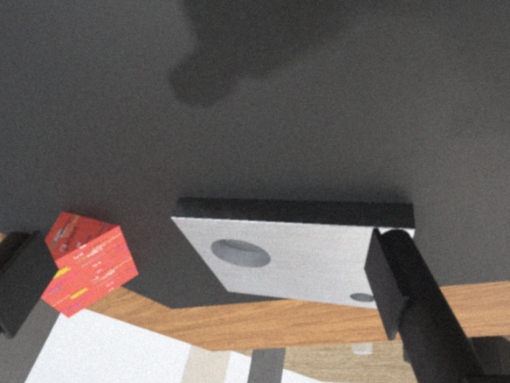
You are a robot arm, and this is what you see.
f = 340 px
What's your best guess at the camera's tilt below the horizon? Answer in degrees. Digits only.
35
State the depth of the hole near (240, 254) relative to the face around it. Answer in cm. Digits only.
1.2
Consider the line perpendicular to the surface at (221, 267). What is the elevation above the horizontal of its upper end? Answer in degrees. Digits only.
90
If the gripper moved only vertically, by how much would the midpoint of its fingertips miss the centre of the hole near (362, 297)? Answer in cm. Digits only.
17.2
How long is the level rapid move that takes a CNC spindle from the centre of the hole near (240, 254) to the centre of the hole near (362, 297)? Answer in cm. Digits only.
9.7
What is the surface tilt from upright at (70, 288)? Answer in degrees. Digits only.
39
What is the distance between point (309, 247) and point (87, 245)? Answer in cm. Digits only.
17.0
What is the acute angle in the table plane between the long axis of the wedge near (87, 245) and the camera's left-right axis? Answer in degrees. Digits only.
81
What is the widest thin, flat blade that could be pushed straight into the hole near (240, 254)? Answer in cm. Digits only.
4.1
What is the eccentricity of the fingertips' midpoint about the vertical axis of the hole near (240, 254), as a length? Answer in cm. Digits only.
11.3
